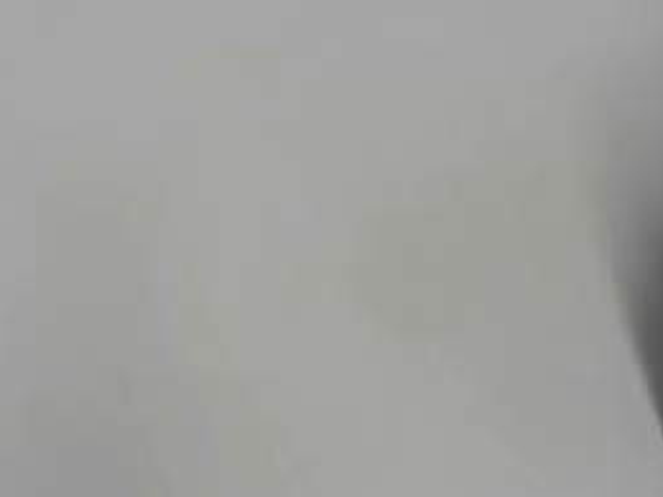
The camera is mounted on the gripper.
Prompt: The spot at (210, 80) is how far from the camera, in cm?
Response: 60.5 centimetres

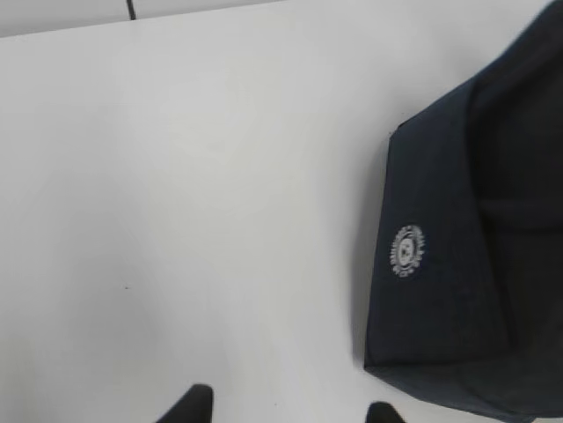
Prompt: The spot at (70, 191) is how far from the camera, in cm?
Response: 34.3 centimetres

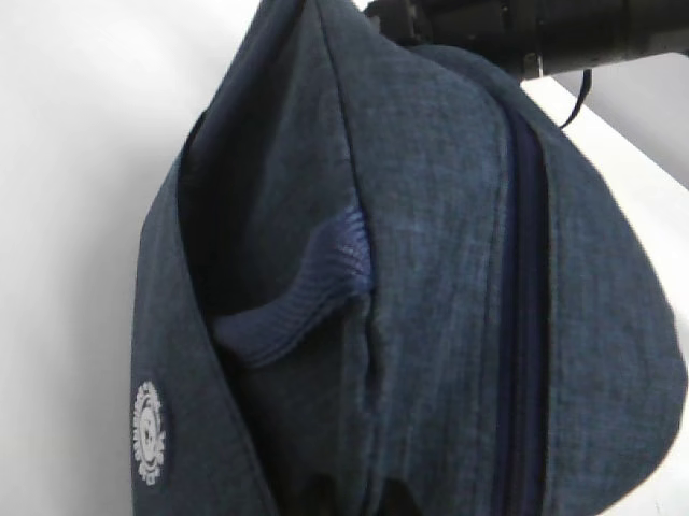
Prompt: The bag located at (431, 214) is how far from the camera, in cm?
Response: 12.7 centimetres

